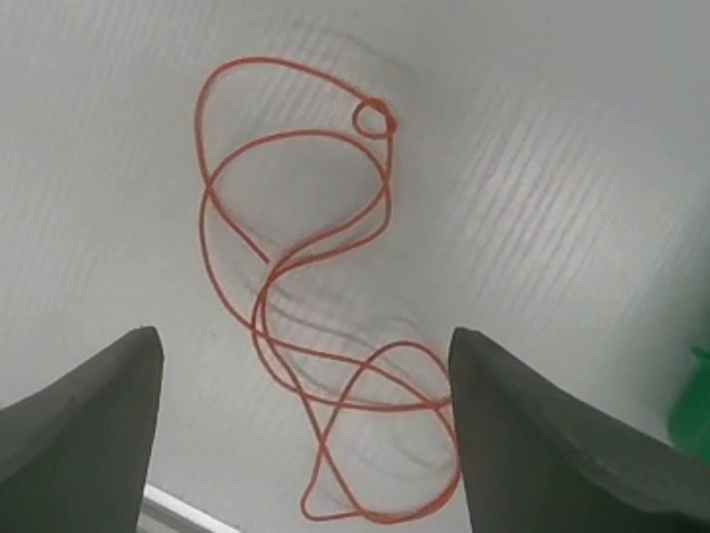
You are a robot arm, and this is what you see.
distance camera point (209, 187) 28.9cm
What's the length of the vector from point (583, 103) to point (223, 429)? 18.6cm
Need depth of point (583, 103) from the camera. 27.6cm
